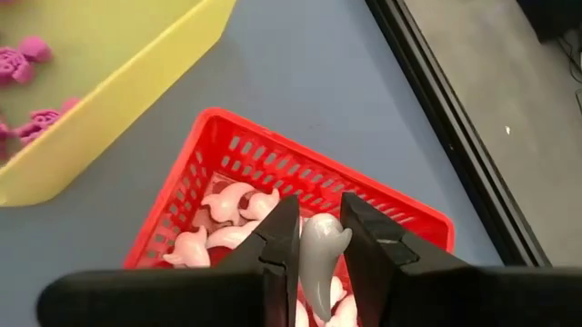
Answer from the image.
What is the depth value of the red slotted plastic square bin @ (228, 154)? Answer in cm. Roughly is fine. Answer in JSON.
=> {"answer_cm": 17}
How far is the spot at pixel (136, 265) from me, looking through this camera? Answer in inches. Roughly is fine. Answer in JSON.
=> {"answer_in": 5}
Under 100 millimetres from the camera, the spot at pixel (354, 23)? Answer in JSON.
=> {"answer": false}
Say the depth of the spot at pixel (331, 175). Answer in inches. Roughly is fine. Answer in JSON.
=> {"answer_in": 6}
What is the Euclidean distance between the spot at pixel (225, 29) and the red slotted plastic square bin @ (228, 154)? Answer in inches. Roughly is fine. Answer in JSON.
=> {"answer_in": 4}
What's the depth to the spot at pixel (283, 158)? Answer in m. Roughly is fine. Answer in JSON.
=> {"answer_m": 0.16}
